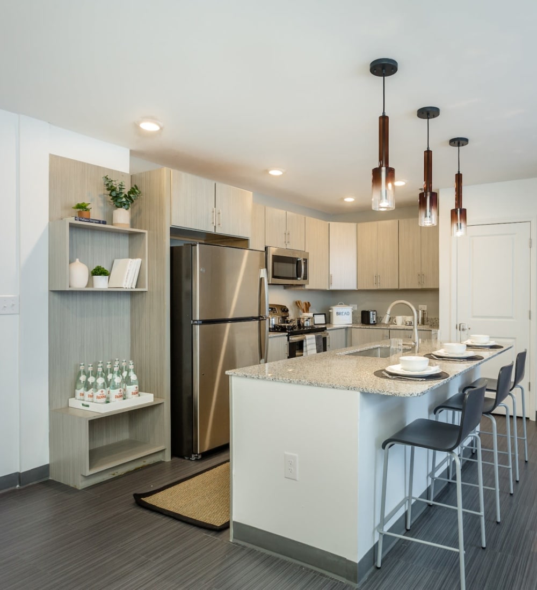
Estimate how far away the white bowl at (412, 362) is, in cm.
221.5
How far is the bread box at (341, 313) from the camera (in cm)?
615.6
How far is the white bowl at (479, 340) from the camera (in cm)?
348.2
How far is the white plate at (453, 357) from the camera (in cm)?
287.9
